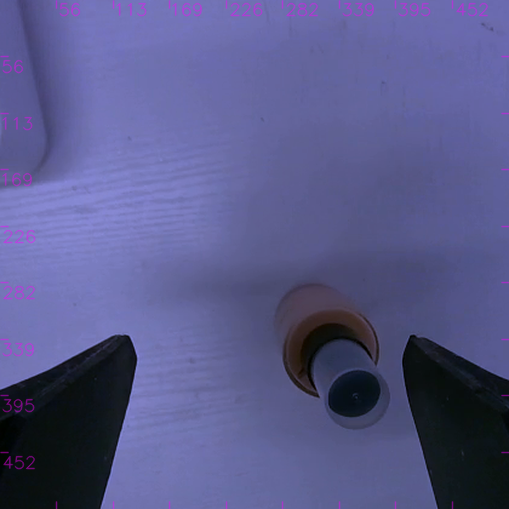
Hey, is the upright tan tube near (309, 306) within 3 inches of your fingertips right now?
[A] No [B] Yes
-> [B] Yes
